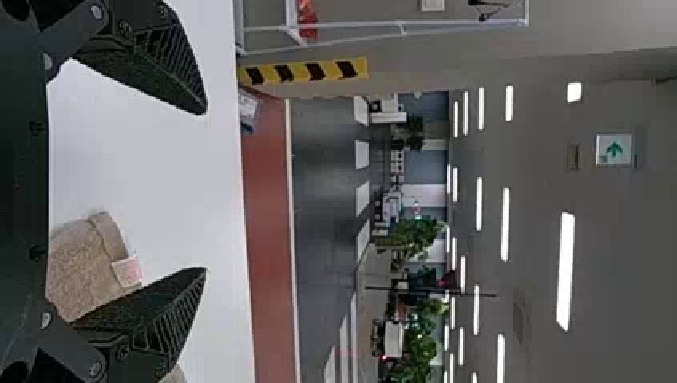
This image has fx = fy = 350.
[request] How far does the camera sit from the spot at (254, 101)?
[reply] about 2.03 meters
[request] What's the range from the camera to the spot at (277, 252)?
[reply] about 2.88 meters
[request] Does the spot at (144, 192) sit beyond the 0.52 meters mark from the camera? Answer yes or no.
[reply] no
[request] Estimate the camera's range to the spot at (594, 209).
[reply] about 3.13 meters
